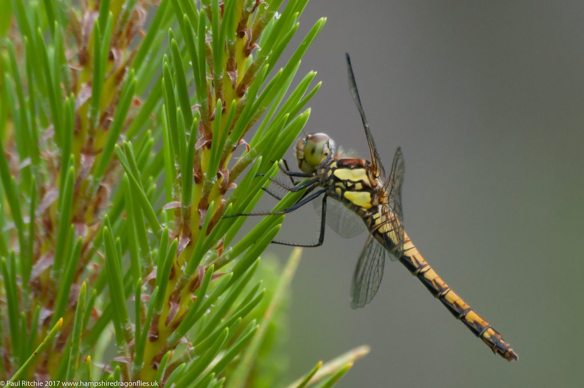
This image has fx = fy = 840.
the dragonfly at pixel 376,219 estimated length:
31mm
camera depth of the dragonfly at pixel 376,219:
88mm
